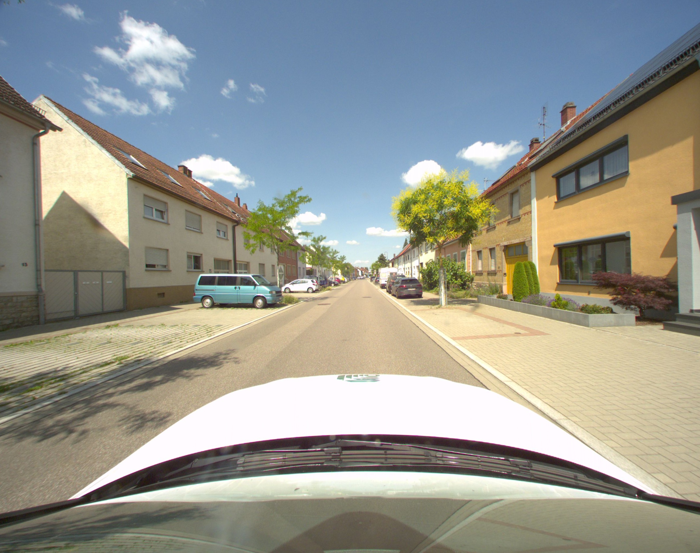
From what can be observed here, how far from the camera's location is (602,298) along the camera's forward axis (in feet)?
31.0

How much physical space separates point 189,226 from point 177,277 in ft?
12.5

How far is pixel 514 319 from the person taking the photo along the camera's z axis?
27.8ft

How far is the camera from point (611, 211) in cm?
901

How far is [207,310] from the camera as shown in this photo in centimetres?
1323

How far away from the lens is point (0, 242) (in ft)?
28.2

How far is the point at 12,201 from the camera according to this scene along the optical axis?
892 centimetres

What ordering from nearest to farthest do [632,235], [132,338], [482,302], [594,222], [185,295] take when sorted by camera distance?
[132,338] → [632,235] → [594,222] → [482,302] → [185,295]

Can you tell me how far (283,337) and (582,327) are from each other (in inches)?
308

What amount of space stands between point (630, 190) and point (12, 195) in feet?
67.2

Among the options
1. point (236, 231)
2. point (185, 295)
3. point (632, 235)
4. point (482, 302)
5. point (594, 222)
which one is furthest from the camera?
point (236, 231)

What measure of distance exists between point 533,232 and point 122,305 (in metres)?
21.0

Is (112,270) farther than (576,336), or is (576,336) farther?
(112,270)

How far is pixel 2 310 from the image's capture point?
338 inches

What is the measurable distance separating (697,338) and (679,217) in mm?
2842

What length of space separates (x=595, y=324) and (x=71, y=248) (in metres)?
22.1

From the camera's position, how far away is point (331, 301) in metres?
18.2

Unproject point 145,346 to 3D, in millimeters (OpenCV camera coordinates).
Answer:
(-4702, 1593, 5881)

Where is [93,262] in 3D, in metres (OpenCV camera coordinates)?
(-13.44, -0.62, 13.47)

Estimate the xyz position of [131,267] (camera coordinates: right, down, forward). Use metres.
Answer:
(-11.50, -0.40, 13.49)

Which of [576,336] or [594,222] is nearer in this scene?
[576,336]

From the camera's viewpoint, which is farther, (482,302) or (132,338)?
(482,302)

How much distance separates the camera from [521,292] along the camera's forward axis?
1146 cm
